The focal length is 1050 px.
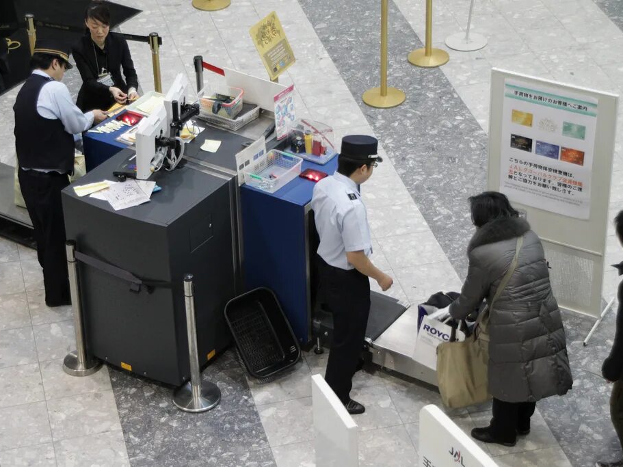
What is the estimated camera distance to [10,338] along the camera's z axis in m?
6.69

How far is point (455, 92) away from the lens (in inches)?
362

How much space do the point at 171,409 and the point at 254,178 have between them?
4.73ft

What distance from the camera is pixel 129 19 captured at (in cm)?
1049

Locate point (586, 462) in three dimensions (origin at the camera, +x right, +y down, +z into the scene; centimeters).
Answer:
(149, 124, 569)

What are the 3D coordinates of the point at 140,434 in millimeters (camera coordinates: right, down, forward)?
(-970, 1141, 5969)

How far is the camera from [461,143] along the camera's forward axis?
851 centimetres

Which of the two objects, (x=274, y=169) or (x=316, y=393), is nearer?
(x=316, y=393)

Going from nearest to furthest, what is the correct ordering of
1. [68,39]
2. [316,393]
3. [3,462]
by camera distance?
[316,393]
[3,462]
[68,39]

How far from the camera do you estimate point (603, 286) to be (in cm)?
700

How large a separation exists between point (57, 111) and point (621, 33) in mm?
5814

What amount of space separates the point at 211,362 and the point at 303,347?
576 mm

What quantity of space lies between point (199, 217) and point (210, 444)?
4.19 ft

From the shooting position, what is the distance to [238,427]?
601cm

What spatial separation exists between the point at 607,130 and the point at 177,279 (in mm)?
2563

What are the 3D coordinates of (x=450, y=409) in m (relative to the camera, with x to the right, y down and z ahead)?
(0.80, 1.01, 6.05)

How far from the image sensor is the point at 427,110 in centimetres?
899

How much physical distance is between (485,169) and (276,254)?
102 inches

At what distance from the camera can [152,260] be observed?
5.79m

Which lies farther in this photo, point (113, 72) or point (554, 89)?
point (113, 72)

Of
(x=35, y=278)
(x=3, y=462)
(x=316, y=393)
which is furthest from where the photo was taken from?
(x=35, y=278)

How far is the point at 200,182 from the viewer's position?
6.05 m

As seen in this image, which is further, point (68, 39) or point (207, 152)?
point (68, 39)
